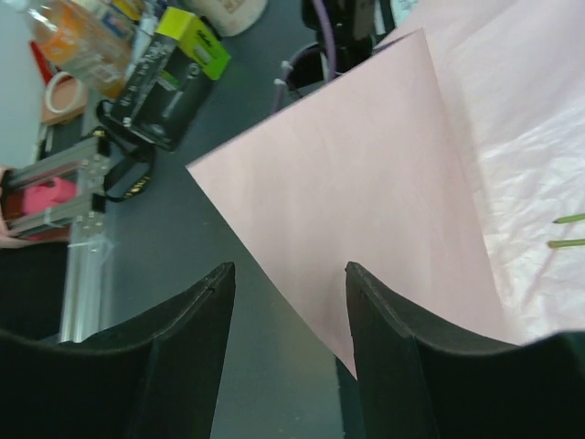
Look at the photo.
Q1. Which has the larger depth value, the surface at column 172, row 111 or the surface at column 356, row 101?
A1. the surface at column 172, row 111

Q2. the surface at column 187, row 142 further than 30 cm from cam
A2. yes

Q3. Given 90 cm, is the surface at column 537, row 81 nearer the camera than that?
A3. yes

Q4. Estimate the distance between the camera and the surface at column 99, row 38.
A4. 53.9 cm

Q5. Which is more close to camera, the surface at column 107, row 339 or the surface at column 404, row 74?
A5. the surface at column 107, row 339

